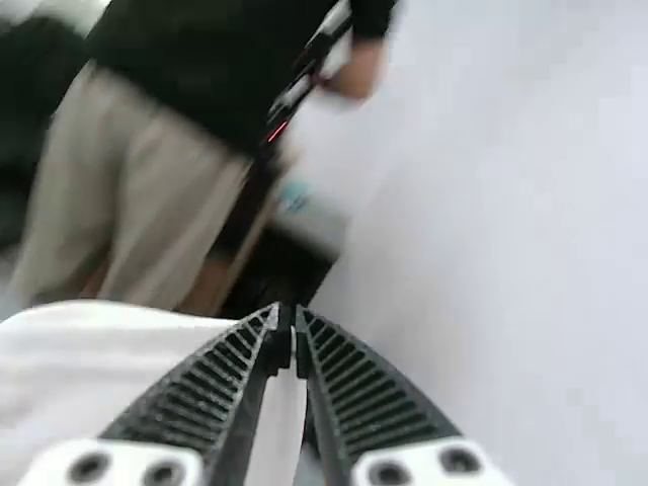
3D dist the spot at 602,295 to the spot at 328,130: 120.6 cm
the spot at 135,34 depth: 75.0 cm
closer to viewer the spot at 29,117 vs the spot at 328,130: the spot at 29,117
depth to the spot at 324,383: 9.4 cm
